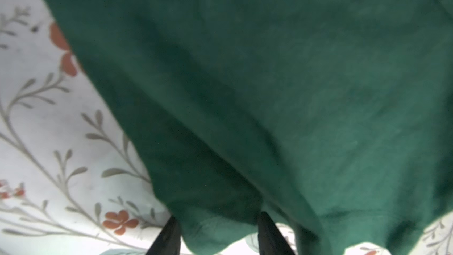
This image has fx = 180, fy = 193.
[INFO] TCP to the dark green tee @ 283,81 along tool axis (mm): 11
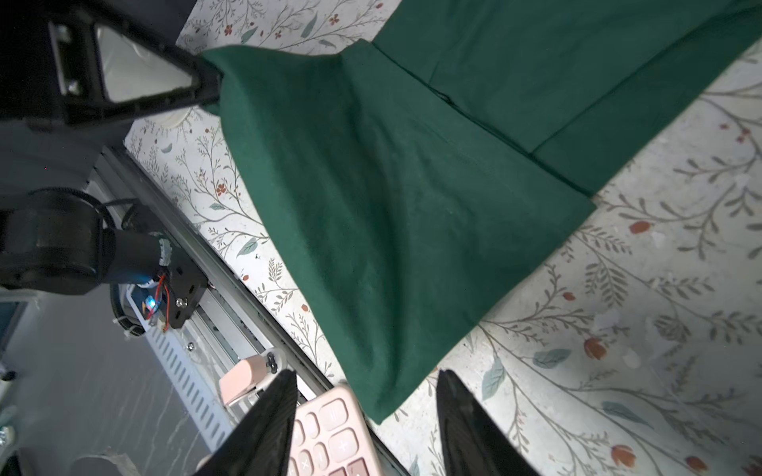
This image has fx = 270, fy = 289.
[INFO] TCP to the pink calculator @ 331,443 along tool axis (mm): 59
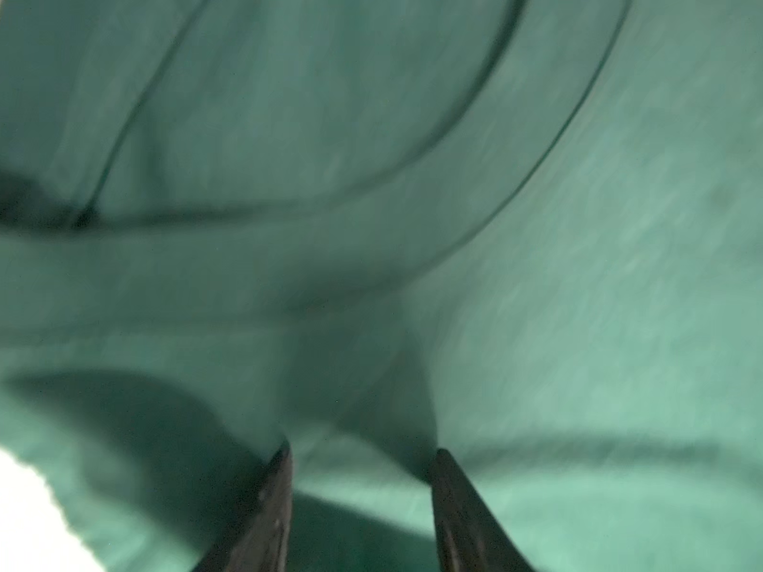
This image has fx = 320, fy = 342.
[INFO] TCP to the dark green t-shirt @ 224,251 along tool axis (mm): 16
